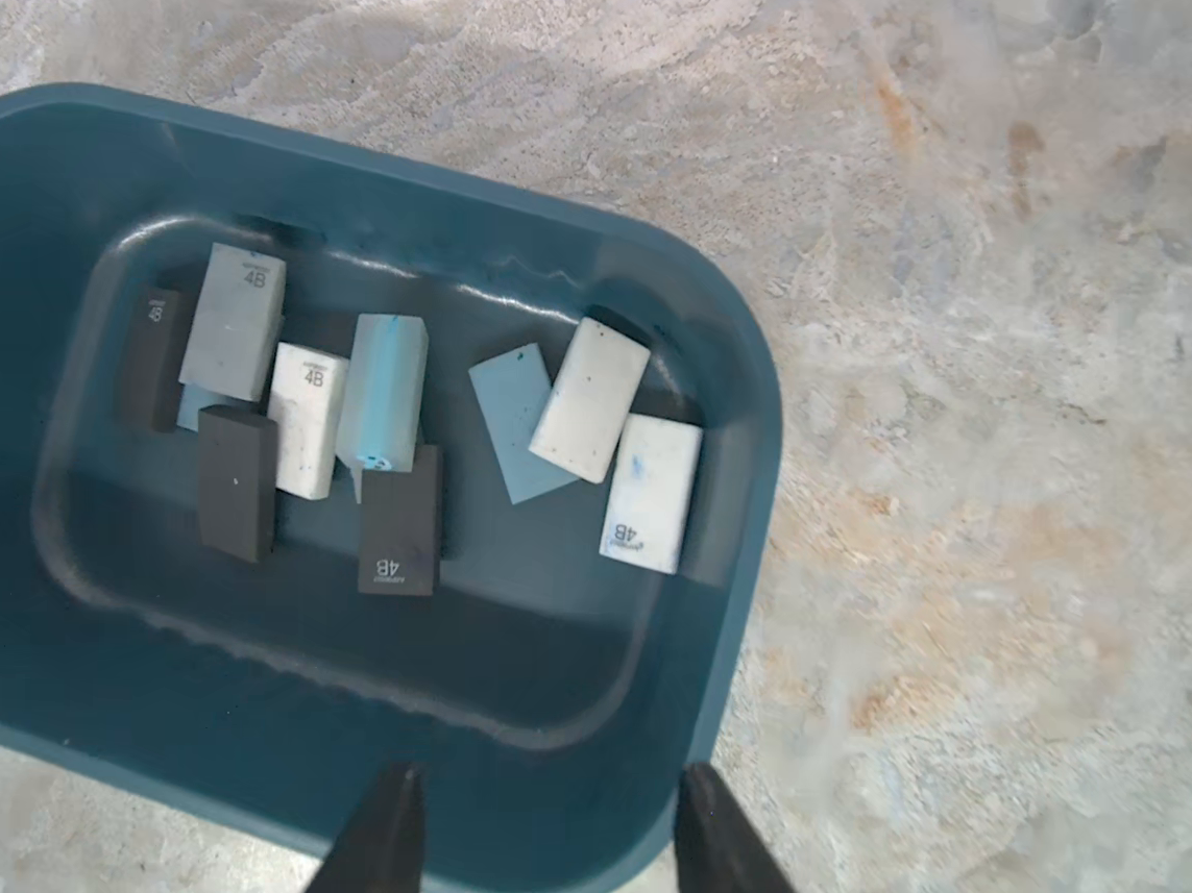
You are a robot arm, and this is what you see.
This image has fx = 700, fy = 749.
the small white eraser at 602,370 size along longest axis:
4 centimetres
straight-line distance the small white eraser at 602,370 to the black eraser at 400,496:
7 centimetres
